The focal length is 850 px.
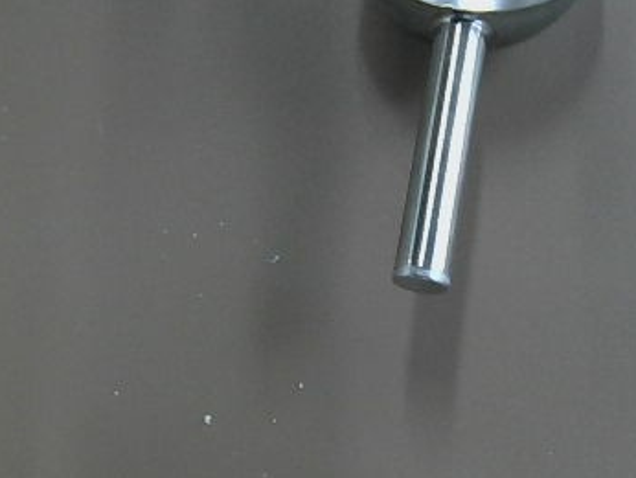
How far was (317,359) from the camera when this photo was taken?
0.32 m

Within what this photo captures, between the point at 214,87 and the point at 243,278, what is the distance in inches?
3.08

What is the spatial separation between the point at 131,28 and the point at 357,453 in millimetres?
192

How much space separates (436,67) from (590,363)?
0.12m

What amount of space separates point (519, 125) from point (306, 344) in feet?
0.39

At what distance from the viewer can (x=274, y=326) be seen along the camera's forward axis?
0.32 metres

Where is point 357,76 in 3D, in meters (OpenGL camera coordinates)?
(0.016, 0.064, -0.340)

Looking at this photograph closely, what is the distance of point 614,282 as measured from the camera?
0.31m

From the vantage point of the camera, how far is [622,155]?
320 mm

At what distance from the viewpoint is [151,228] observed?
33.8cm

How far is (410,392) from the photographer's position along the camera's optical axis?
1.025 ft

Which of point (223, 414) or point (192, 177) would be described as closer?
point (223, 414)

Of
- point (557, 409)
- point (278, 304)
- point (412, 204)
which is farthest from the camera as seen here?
point (278, 304)

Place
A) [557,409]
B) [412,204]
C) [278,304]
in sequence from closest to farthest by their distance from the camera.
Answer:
[412,204]
[557,409]
[278,304]

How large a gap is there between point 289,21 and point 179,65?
0.156ft

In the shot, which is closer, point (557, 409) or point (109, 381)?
point (557, 409)

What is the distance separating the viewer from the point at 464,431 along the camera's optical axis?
1.007ft

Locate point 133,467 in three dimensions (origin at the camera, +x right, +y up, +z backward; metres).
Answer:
(-0.069, -0.086, -0.320)

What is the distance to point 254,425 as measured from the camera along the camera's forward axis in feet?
1.04

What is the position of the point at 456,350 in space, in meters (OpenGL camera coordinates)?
(0.052, -0.042, -0.313)

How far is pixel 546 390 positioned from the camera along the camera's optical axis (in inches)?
12.05

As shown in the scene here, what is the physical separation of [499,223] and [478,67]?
2.48 inches

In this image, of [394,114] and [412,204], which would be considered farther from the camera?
[394,114]
